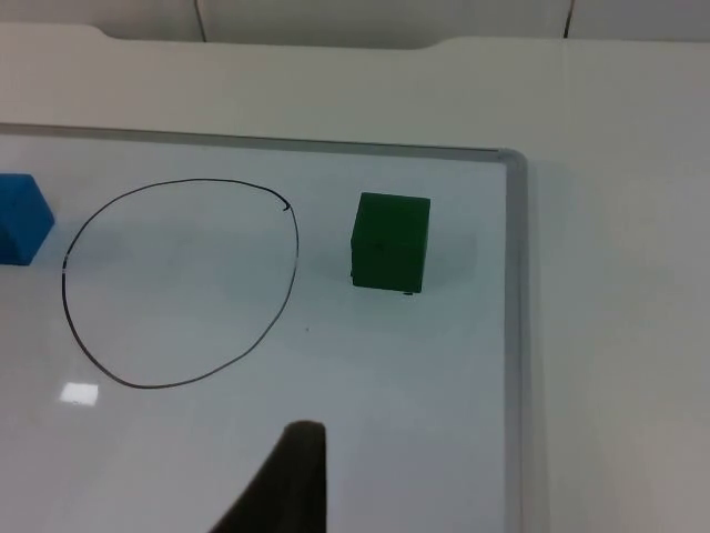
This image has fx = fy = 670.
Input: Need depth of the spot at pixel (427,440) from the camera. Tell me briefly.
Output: 40.4 centimetres or so.
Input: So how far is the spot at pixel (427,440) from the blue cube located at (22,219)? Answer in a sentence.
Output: I'd say 33.7 centimetres.
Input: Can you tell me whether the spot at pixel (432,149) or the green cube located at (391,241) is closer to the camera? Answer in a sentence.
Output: The green cube located at (391,241) is in front.
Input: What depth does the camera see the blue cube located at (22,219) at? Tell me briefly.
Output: 50.5 centimetres or so.
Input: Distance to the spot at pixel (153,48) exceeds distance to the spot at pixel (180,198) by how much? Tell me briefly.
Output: 16.7 centimetres behind.
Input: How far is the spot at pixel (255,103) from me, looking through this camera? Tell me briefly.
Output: 65.0 centimetres, roughly.
